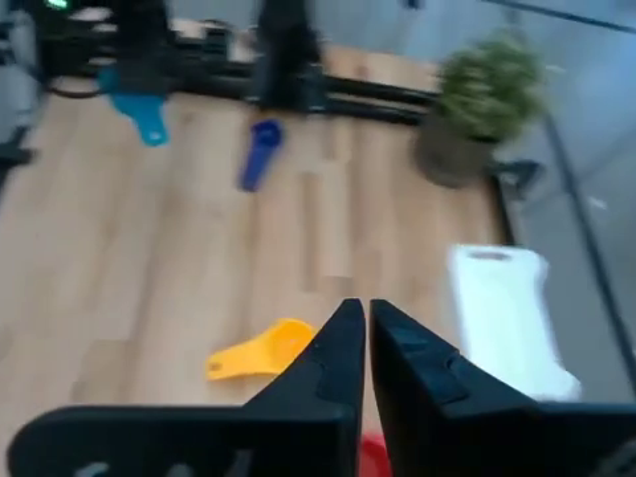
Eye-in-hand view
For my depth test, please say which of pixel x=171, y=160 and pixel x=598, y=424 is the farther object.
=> Pixel x=171, y=160
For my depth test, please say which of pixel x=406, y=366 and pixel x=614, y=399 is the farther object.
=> Pixel x=614, y=399
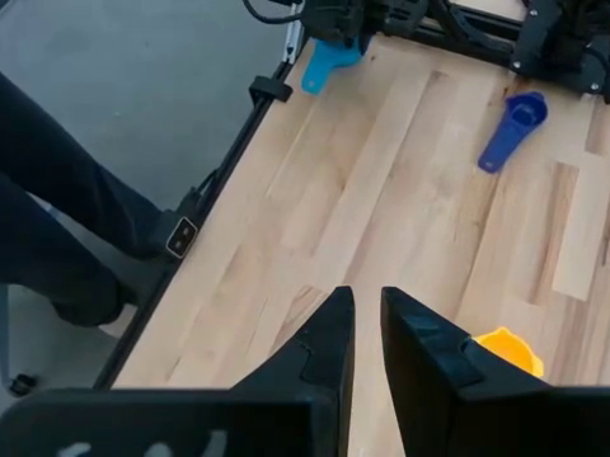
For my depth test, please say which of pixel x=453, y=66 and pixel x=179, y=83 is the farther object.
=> Pixel x=179, y=83
